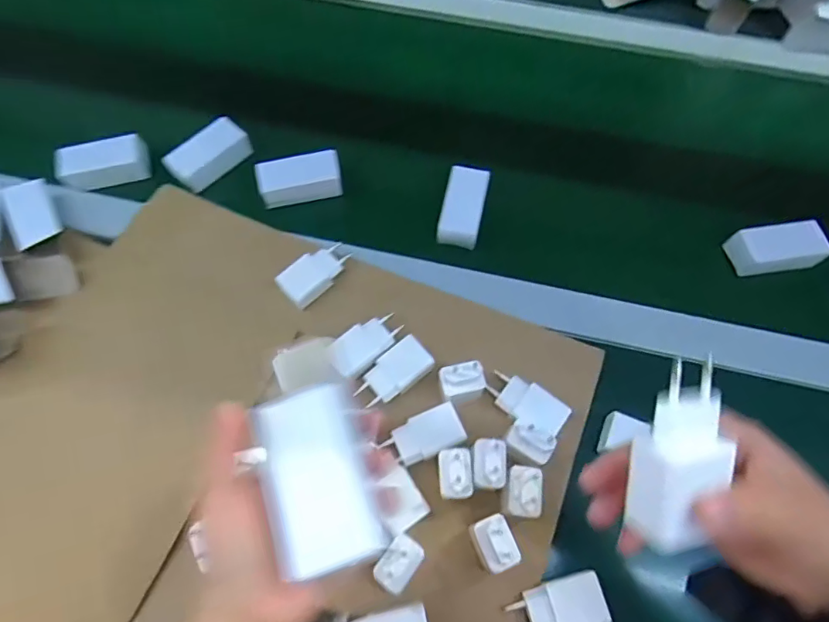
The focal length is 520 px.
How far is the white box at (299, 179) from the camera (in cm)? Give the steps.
Opposite edges: (257, 187), (340, 171)
True size ≈ 10.0 cm
Size in the image = √((340 − 257)² + (187 − 171)²) = 85 px
Distance = focal length × true size / size in the image = 520 × 10.0 / 85 = 61.2 cm
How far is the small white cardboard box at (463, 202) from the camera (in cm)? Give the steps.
Opposite edges: (471, 167), (454, 246)
True size ≈ 9.3 cm
Size in the image = √((471 − 454)² + (246 − 167)²) = 81 px
Distance = focal length × true size / size in the image = 520 × 9.3 / 81 = 59.7 cm
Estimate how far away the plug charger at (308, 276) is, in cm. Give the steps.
Opposite edges: (282, 292), (341, 244)
True size ≈ 8.0 cm
Size in the image = √((341 − 282)² + (292 − 244)²) = 76 px
Distance = focal length × true size / size in the image = 520 × 8.0 / 76 = 54.7 cm
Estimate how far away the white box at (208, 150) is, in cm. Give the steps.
Opposite edges: (176, 179), (243, 130)
True size ≈ 10.0 cm
Size in the image = √((243 − 176)² + (179 − 130)²) = 83 px
Distance = focal length × true size / size in the image = 520 × 10.0 / 83 = 62.7 cm
